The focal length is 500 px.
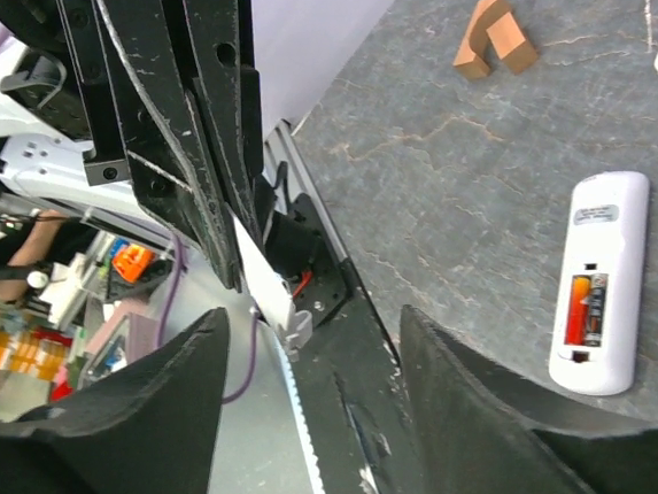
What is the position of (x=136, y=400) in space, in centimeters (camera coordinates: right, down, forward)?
(-3.1, 2.5, 7.8)

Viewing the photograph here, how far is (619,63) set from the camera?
374 millimetres

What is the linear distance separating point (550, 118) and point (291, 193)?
0.364 metres

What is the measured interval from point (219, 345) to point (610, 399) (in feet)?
0.835

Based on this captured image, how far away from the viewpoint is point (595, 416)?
68 millimetres

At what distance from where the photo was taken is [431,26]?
0.586m

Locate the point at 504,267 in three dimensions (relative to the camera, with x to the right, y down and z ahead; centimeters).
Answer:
(13.3, 1.5, 37.8)

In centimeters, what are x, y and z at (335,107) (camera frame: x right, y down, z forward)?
(0.9, -19.0, 68.3)

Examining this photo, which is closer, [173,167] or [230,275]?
[230,275]

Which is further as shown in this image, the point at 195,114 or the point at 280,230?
the point at 280,230

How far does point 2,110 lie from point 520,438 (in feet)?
1.336

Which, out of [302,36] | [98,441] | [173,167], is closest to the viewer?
[98,441]

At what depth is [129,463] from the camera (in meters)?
0.070

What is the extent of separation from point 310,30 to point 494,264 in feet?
1.616

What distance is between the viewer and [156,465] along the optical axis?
0.081m

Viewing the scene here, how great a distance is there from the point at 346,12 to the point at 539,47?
0.354 meters

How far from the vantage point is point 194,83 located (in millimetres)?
175

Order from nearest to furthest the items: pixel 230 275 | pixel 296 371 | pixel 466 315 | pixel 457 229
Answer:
1. pixel 230 275
2. pixel 466 315
3. pixel 457 229
4. pixel 296 371

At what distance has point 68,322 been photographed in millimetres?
1329

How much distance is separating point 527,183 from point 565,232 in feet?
0.193

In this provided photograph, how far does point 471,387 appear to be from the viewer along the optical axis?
8.5 cm

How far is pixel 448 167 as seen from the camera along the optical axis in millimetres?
468

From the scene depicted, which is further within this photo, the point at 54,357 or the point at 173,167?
the point at 54,357
